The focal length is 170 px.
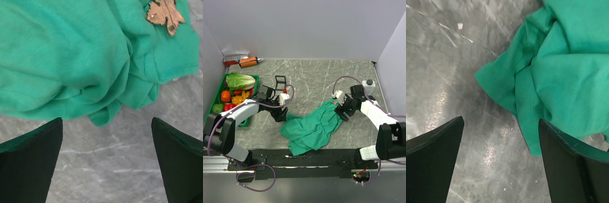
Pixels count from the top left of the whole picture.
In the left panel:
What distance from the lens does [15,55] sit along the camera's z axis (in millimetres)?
117

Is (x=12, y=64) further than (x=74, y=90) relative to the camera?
No

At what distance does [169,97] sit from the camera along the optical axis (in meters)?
0.197

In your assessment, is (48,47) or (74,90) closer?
(48,47)

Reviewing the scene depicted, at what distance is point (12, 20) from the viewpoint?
10.6 centimetres

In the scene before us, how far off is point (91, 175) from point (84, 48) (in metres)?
0.199

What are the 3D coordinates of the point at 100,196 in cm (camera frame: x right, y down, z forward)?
(-0.1, 15.1, 26.3)

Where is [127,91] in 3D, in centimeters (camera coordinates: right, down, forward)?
(2.6, -1.0, 16.9)

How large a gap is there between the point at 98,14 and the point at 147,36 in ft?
0.182

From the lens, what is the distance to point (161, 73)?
0.525ft

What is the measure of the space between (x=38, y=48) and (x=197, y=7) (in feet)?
0.516

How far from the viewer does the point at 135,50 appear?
0.141 meters

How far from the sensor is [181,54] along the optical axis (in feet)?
0.520

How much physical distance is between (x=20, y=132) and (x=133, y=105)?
143mm

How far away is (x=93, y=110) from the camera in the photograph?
0.531 ft

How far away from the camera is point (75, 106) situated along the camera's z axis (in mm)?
168

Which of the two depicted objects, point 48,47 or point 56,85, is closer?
point 48,47
